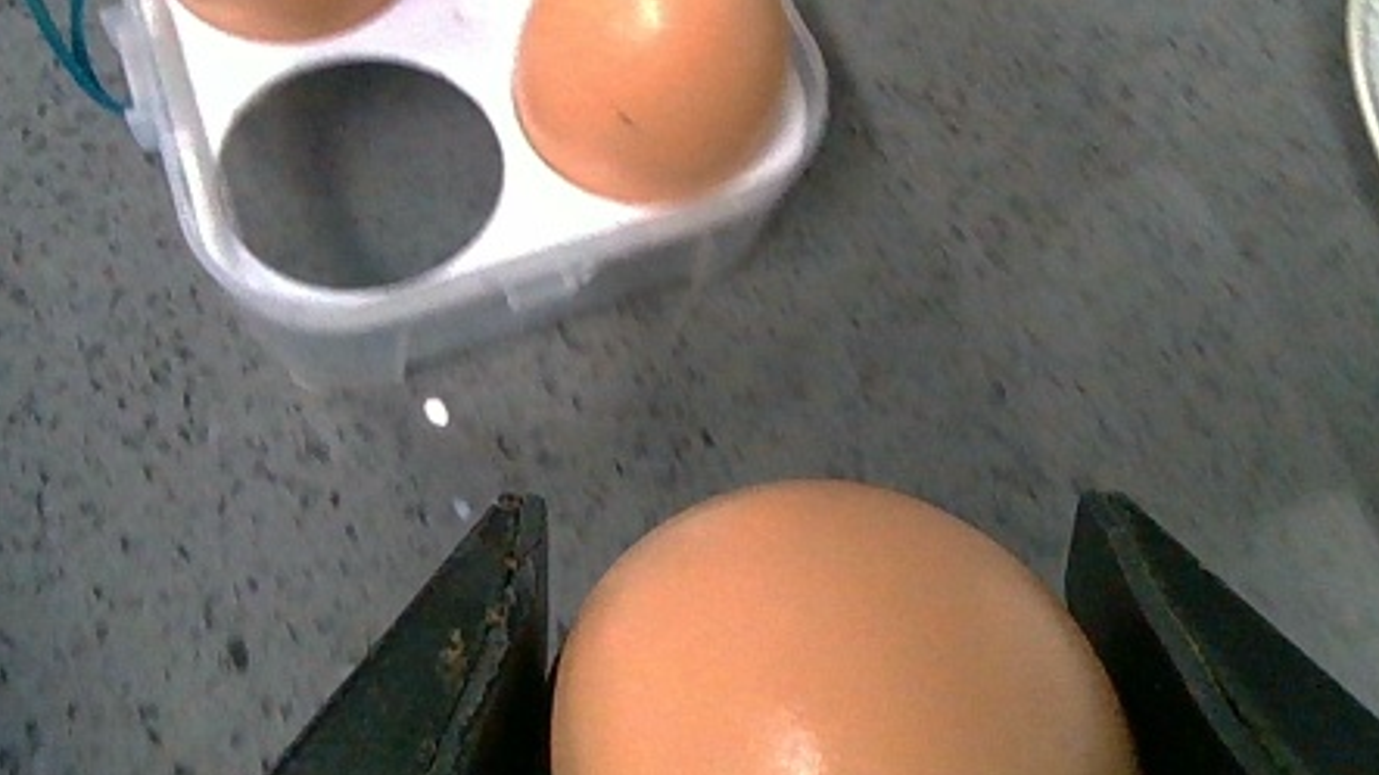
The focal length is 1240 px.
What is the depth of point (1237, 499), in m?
0.217
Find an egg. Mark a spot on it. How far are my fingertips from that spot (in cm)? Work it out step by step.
Where the fingertips would meet: pixel (780, 539), depth ≈ 10.0 cm
Egg: pixel (838, 748), depth ≈ 7.3 cm
Forward = object depth − fingertip depth = 7.3 − 10.0 = -2.7 cm
Right of the fingertips ≈ 0.1 cm
Down from the fingertips ≈ 0.6 cm
Distance = √(forward² + right² + down²) = √((-2.7)² + 0.1² + 0.6²) = 2.8 cm
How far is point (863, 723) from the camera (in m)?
0.074
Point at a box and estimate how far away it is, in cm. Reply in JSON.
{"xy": [499, 281], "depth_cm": 17.9}
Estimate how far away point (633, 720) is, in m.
0.079
